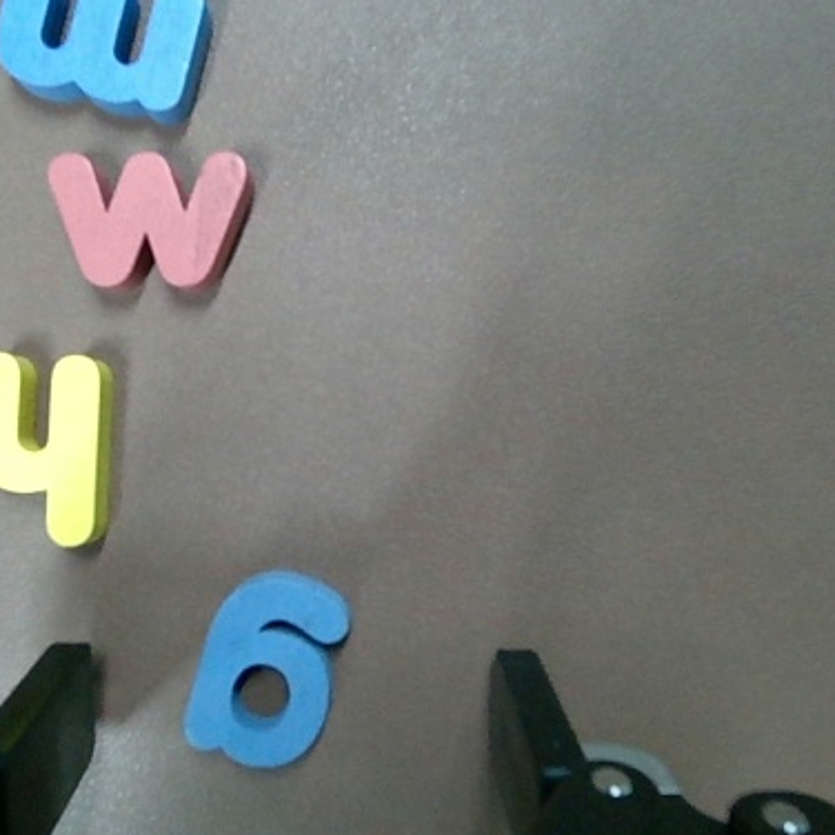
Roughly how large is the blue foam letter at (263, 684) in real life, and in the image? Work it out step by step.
Real size ≈ 3.4 cm
Edge pixels: (242, 764), (294, 574)
Apparent size = √((294 − 242)² + (764 − 574)²) = 197 px
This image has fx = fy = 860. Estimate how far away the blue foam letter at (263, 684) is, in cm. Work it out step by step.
Depth = focal length × real size ÷ apparent size = 860 × 3.4 ÷ 197 = 14.8 cm
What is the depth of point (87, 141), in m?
0.16
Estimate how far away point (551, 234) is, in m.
0.15
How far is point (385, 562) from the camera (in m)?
0.15
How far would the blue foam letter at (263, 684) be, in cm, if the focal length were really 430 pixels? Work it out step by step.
Depth = focal length × real size ÷ apparent size = 430 × 3.4 ÷ 197 = 7.4 cm
